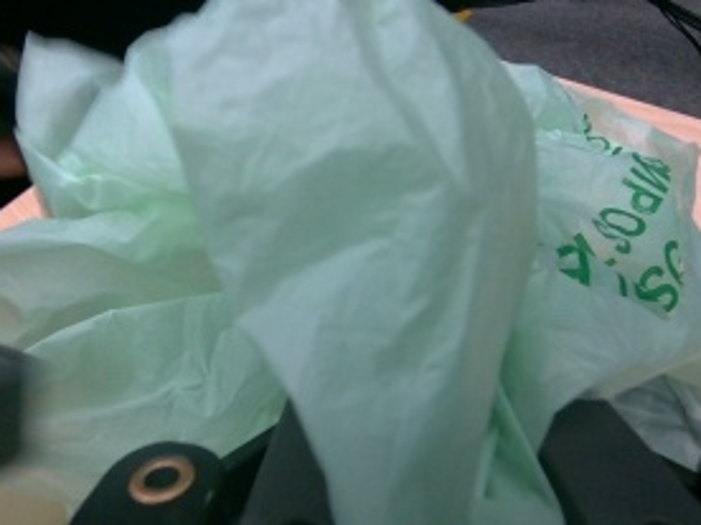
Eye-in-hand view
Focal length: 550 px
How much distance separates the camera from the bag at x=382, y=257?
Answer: 6.9 cm
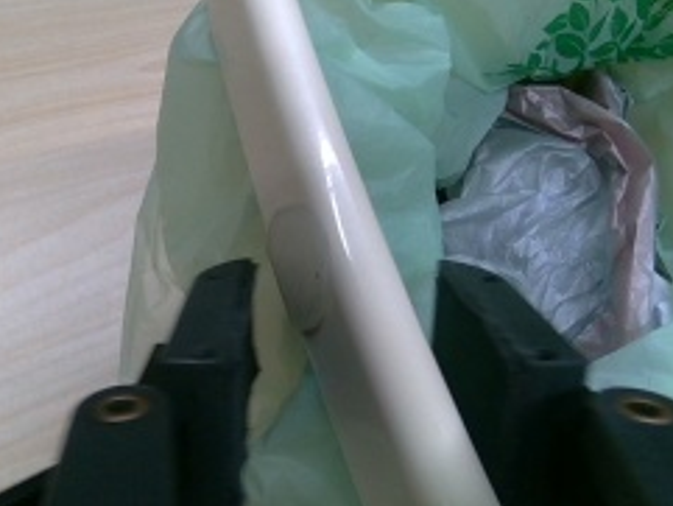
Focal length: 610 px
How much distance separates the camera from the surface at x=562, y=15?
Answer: 17.1 cm
